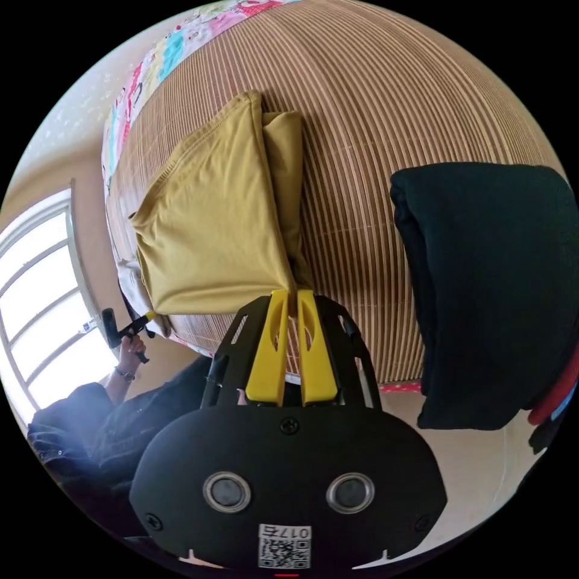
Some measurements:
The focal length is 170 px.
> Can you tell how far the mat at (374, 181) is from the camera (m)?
Roughly 0.111m.
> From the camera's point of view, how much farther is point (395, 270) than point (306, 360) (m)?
Roughly 0.059m.
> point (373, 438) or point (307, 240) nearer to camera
Point (373, 438).
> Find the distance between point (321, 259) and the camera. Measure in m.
Roughly 0.163m.
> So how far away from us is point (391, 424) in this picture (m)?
Roughly 0.042m.
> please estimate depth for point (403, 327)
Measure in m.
Roughly 0.146m.
